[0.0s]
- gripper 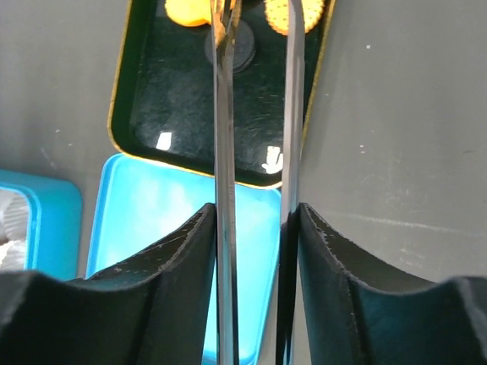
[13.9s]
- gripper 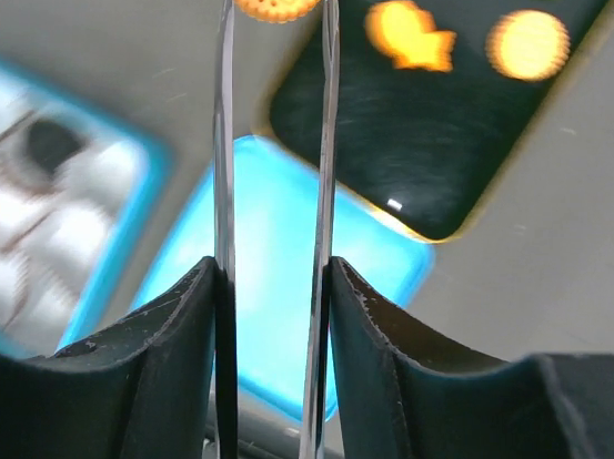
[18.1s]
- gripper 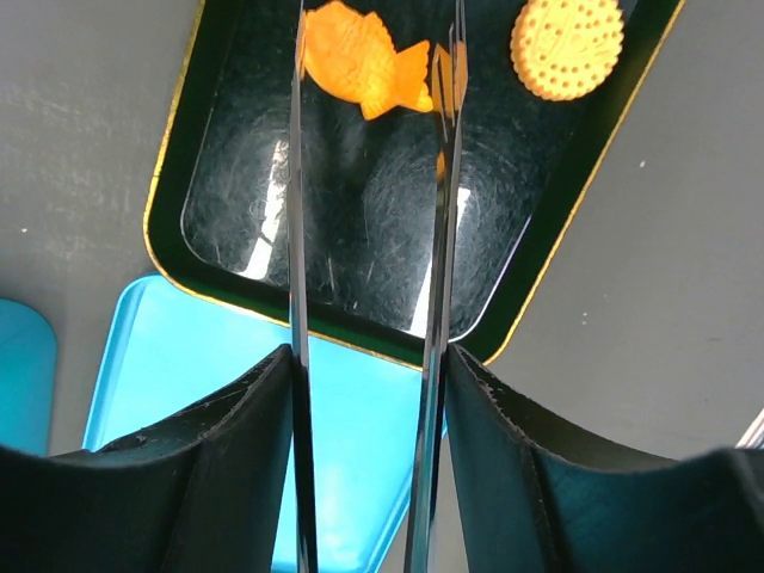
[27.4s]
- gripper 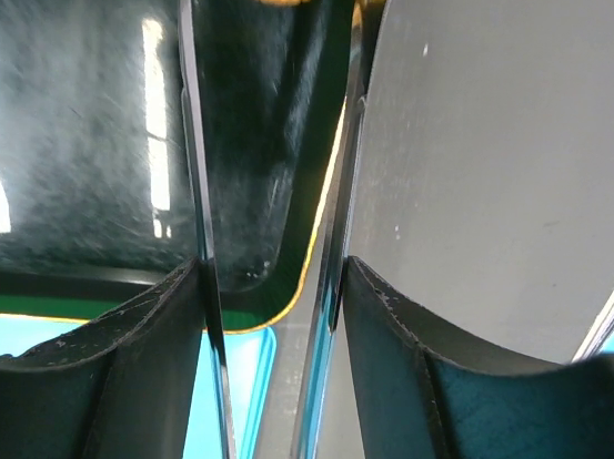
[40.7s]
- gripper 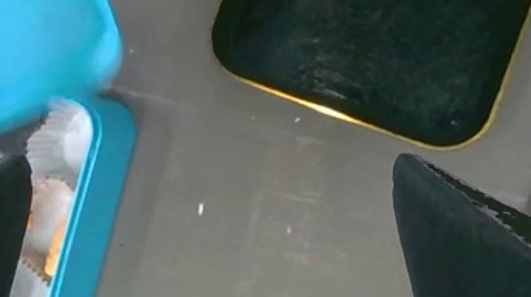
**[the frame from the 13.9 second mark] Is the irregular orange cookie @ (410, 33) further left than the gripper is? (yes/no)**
No

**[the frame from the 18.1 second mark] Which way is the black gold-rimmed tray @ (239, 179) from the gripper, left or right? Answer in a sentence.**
It's left for the black gold-rimmed tray @ (239, 179).

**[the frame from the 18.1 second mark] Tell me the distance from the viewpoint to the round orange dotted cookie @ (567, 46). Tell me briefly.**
Approximately 20.1 cm.

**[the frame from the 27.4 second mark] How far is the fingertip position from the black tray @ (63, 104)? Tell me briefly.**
My estimate: 10.5 cm.

